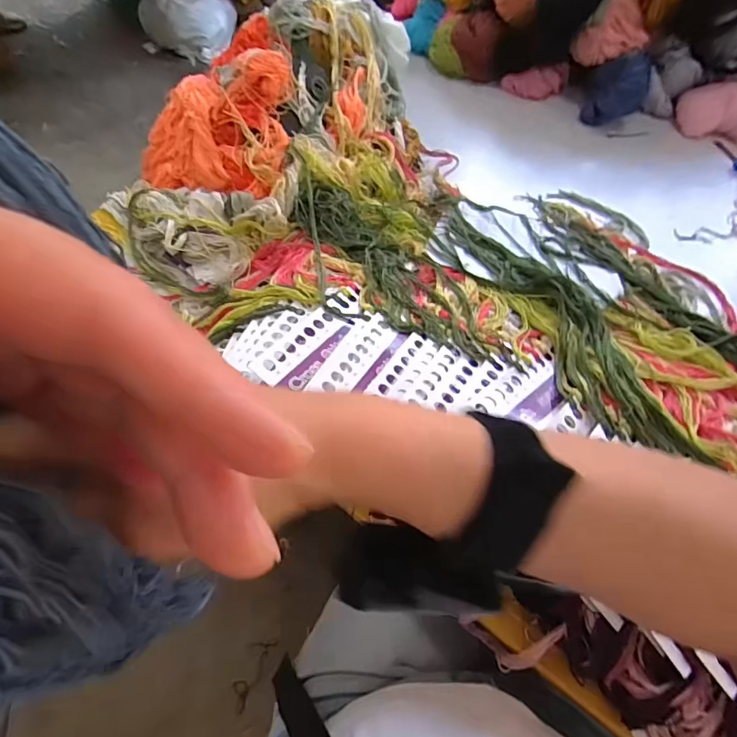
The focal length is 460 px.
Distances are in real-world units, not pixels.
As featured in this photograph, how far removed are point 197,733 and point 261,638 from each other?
18.8 cm

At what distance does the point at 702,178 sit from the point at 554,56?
305 mm

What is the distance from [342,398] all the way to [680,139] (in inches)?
34.22

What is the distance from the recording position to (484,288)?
1.620ft

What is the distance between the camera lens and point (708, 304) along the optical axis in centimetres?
56.5

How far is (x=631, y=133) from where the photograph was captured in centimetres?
75.0

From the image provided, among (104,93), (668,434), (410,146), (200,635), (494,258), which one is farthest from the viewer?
(104,93)

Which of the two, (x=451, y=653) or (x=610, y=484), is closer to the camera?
(x=610, y=484)

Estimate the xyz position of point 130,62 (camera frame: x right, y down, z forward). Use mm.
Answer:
(-1095, -1411, 2119)

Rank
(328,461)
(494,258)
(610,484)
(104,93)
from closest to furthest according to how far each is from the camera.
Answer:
(328,461), (610,484), (494,258), (104,93)

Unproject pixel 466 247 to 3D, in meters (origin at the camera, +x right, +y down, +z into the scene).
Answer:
(0.112, -0.139, 0.529)

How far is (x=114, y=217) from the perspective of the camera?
24.78 inches

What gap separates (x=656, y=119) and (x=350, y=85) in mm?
510

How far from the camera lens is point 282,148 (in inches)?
23.34

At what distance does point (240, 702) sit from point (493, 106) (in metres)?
1.223

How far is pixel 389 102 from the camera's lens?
2.174ft

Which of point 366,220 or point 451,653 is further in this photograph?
point 366,220

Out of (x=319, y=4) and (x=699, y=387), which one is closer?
(x=699, y=387)

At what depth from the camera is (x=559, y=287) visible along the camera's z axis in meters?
0.472

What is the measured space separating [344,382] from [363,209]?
0.837ft

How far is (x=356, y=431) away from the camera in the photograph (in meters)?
0.148

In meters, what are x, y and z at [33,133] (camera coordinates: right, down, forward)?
(-1.303, -0.916, 1.789)

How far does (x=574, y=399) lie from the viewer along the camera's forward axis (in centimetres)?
41.2
